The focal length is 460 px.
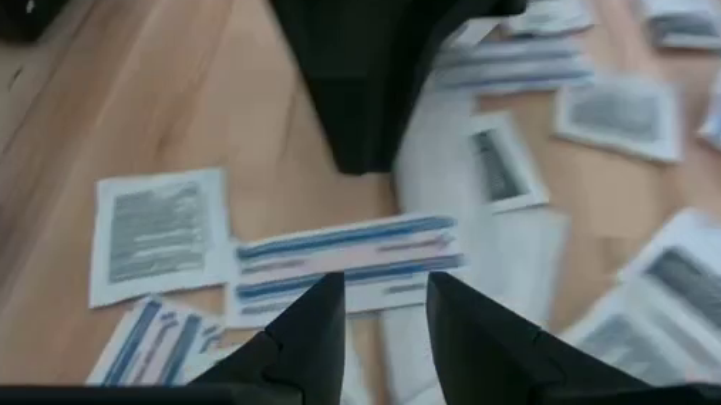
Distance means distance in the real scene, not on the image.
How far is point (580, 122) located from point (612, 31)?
0.271 ft

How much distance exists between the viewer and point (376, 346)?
0.496 feet

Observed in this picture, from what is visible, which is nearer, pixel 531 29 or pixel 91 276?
pixel 91 276

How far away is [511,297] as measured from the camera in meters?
0.166

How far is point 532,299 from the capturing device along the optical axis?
16.7 cm

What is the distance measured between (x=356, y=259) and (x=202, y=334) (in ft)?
0.195

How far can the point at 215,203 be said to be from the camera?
18.4 centimetres

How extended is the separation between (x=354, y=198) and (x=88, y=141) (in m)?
0.121

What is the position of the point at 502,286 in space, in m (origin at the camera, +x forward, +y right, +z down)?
(0.169, 0.052, 0.031)

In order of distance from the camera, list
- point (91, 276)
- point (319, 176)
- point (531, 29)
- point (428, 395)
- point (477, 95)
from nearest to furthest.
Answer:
point (428, 395)
point (91, 276)
point (319, 176)
point (477, 95)
point (531, 29)

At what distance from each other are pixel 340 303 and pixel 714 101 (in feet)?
0.794

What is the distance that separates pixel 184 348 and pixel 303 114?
117mm

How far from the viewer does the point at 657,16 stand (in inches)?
10.68

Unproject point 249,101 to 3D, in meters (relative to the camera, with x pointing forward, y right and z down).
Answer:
(0.219, -0.053, -0.048)

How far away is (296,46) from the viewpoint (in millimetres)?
142

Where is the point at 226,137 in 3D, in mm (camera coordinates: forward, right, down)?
(206, -60, -29)

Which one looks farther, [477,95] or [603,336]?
[477,95]

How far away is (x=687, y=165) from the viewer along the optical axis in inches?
8.29

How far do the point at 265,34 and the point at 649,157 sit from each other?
19.8 centimetres

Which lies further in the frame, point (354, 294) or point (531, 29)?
point (531, 29)

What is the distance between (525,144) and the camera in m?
0.212

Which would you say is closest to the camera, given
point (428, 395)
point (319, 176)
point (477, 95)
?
point (428, 395)

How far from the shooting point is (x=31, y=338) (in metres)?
0.147
